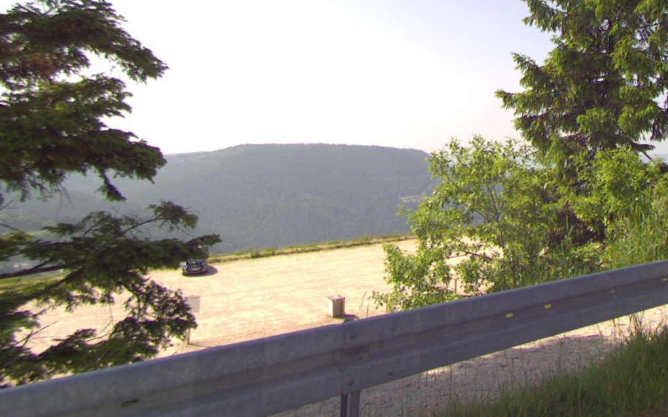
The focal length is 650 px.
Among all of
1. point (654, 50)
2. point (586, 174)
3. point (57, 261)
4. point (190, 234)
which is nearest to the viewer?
point (57, 261)

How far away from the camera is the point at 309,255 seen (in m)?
50.7

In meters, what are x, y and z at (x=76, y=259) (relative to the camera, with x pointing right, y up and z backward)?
(-2.47, -0.46, -6.79)

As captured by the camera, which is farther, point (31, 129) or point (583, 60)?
point (583, 60)

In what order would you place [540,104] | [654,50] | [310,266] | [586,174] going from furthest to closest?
[310,266]
[540,104]
[654,50]
[586,174]

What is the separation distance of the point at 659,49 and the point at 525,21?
2.45 metres

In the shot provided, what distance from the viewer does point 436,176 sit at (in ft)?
27.0

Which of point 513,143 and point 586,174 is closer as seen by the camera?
point 513,143

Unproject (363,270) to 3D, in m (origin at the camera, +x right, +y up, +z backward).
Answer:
(2.14, -3.97, -44.68)

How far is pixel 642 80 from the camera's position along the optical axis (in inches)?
423

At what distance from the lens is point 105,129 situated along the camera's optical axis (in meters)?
6.58

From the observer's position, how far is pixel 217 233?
20.9 feet

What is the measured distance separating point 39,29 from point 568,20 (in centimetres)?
900

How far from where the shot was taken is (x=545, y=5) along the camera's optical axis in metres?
11.6

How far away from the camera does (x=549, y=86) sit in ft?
37.8

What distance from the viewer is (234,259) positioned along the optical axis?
163 feet

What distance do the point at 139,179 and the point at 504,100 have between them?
8.27m

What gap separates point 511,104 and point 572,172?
1.86 m

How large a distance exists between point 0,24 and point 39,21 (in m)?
0.94

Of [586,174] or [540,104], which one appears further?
[540,104]

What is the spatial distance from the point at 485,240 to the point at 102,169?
4197 millimetres

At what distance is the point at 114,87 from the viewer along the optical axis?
823 centimetres

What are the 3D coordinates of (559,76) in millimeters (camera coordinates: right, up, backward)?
(4268, 2374, -11672)
